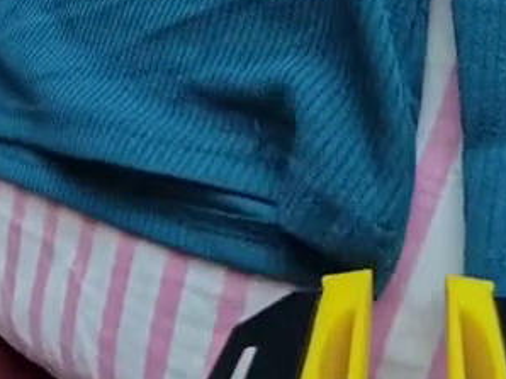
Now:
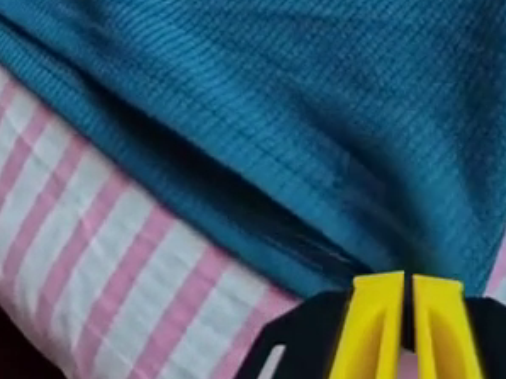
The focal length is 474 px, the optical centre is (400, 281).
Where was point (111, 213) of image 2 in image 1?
[91, 255]
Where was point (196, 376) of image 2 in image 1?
[192, 375]
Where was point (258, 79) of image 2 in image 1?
[165, 91]
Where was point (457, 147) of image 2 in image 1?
[345, 74]
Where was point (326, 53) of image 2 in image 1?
[211, 44]
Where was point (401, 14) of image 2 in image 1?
out of view
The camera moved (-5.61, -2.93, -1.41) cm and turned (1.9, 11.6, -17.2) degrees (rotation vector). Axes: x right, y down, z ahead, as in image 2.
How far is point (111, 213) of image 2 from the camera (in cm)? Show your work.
In image 1: (91, 255)
Lens distortion: too large to triangulate
Depth by eye ~ 19.7 cm
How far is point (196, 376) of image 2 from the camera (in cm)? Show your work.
In image 1: (192, 375)
Lens distortion: too large to triangulate
Depth by eye ~ 19.8 cm
